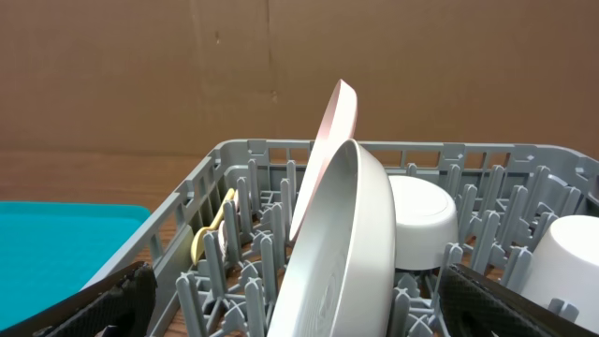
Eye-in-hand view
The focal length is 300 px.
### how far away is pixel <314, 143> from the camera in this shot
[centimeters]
42.2 cm.

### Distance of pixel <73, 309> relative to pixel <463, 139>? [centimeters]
63.8 cm.

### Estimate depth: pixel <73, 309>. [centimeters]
6.3 cm.

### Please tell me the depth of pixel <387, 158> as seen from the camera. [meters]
0.455 m.

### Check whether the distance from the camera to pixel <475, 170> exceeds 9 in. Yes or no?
Yes.

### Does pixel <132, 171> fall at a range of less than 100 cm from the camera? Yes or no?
Yes.

